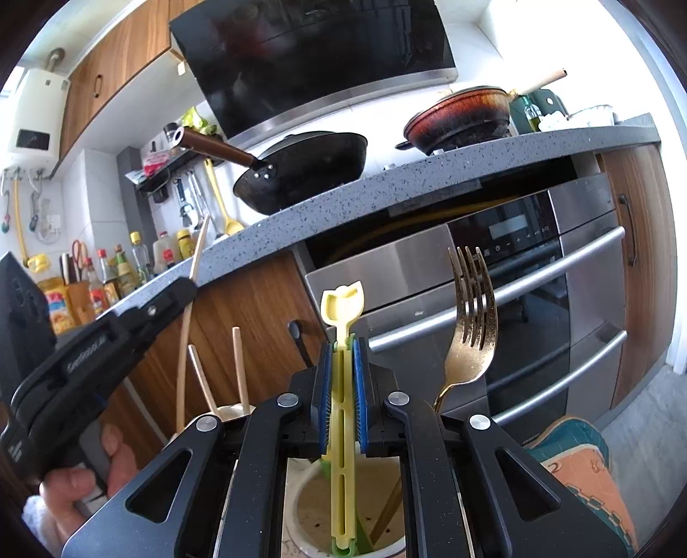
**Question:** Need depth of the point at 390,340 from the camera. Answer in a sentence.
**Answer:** The camera sees the point at 390,340 at a depth of 12.1 inches.

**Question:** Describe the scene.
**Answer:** This is a tilted, wide-angle view of a kitchen with wooden cabinets, a grey speckled counter and pans on top. In front, a black gripper is at a yellow utensil standing in a light-coloured container, with a fork beside it. A hand holding a black device is visible on the left.

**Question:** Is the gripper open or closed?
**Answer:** The gripper is closed around something thin.

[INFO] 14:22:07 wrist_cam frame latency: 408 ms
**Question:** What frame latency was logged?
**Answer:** The logged frame latency was 408 ms.

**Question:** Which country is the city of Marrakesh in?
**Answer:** Morocco

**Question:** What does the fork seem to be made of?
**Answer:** The fork seems to be made of metal.

